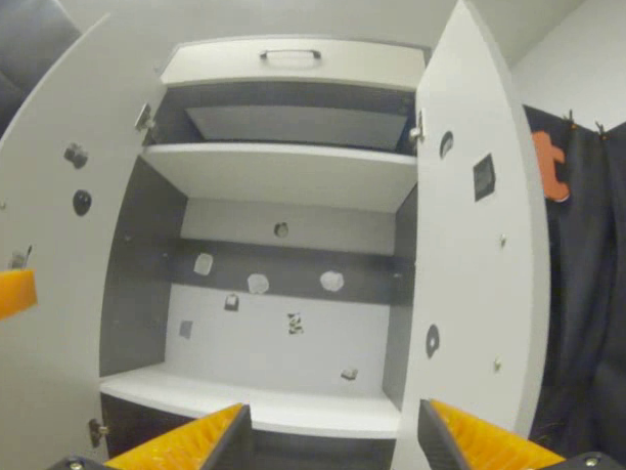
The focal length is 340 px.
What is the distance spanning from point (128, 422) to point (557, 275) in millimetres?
1108

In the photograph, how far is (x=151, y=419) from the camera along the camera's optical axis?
0.538 metres

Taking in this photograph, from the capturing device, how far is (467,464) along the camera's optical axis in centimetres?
7.1

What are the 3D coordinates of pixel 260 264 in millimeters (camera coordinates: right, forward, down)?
(-116, 707, 72)

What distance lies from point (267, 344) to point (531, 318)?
1.938ft

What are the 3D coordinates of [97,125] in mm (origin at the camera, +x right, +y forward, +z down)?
(-298, 361, -181)

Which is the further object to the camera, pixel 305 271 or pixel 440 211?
pixel 305 271

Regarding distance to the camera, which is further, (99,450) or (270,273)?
(270,273)

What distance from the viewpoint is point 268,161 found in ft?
1.771

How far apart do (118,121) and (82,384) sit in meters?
0.443

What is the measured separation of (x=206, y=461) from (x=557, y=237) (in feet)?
3.266

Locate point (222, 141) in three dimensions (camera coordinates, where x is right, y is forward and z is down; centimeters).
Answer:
(-22.8, 77.6, -26.9)

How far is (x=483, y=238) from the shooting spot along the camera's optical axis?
0.767 ft

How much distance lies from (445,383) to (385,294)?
16.74 inches

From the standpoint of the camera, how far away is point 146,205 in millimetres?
564

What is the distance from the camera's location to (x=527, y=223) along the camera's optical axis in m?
0.173

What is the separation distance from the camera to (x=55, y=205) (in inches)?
12.13

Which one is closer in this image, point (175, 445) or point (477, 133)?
point (175, 445)

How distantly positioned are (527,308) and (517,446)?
109mm

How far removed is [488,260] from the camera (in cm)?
22.0

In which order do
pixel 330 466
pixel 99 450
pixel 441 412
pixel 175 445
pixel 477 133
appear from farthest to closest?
pixel 330 466
pixel 99 450
pixel 477 133
pixel 441 412
pixel 175 445

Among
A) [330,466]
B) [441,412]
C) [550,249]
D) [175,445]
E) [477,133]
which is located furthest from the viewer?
[550,249]

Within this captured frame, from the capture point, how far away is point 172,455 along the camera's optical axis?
8.1 cm
